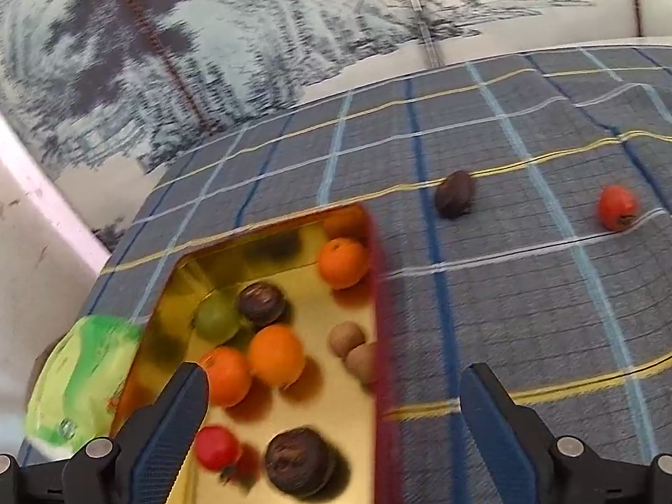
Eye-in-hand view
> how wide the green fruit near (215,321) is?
roughly 0.037 meters
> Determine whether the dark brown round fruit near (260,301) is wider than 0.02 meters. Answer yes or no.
yes
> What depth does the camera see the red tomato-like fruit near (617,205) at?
roughly 0.218 meters
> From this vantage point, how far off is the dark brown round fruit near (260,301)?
roughly 0.288 meters
